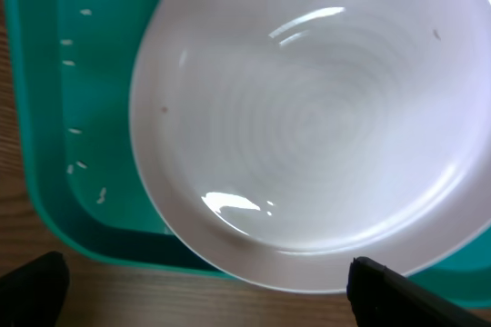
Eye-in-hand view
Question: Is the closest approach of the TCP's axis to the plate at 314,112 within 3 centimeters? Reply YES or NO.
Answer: NO

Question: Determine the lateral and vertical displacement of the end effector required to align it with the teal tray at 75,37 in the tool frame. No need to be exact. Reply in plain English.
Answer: To face the teal tray head-on, the hand should translate 6 centimeters to the left and 6 centimeters up.

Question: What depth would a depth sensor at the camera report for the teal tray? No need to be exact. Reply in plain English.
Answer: The camera sees the teal tray at a depth of 14 centimeters.

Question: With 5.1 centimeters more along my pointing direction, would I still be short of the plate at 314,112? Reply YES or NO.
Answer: YES

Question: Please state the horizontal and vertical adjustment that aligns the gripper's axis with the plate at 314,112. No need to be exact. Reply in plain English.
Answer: In the gripper's frame, pointing the fingers straight at the plate at 314,112 calls for a shift of 5 centimeters to the right and 3 centimeters up.

